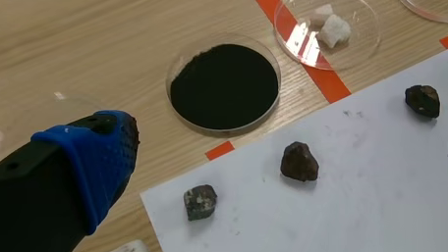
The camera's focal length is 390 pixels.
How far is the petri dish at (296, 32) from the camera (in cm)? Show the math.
Real size ~ 9.2 cm
Edge pixels: (274, 33), (378, 24)
Apparent size = sqrt((378 - 274)**2 + (33 - 24)**2) = 104 px
Depth = focal length * real size / apparent size = 390 * 9.2 / 104 = 34.5 cm
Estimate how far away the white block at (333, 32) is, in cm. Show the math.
Real size ~ 2.6 cm
Edge pixels: (324, 43), (344, 21)
Apparent size = sqrt((344 - 324)**2 + (43 - 21)**2) = 30 px
Depth = focal length * real size / apparent size = 390 * 2.6 / 30 = 33.8 cm
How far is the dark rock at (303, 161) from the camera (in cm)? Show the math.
Real size ~ 2.5 cm
Edge pixels: (283, 156), (318, 166)
Apparent size = sqrt((318 - 283)**2 + (166 - 156)**2) = 36 px
Depth = focal length * real size / apparent size = 390 * 2.5 / 36 = 27.1 cm
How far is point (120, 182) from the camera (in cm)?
10.4
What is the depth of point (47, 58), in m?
0.319
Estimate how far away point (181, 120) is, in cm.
29.3
